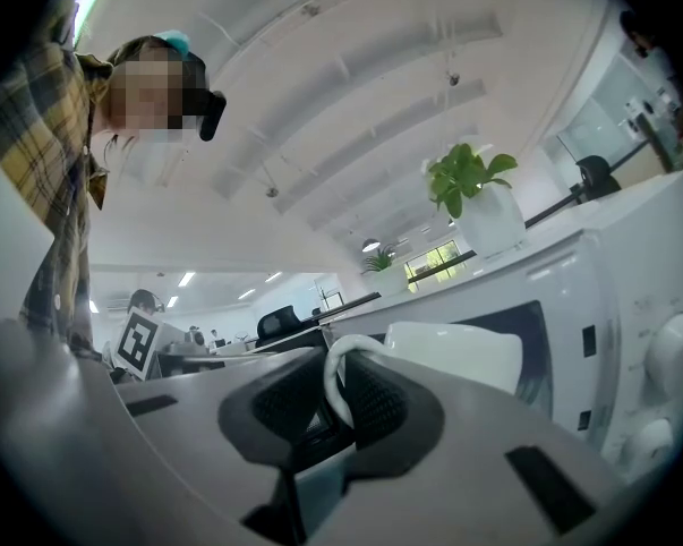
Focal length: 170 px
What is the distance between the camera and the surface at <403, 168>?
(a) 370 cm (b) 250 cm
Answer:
a
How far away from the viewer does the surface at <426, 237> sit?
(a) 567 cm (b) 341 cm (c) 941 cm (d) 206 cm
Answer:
a
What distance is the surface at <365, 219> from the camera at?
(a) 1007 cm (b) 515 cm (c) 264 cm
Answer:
b
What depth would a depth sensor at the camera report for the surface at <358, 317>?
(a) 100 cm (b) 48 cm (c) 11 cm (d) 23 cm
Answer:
d
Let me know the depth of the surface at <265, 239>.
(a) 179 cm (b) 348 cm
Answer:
b
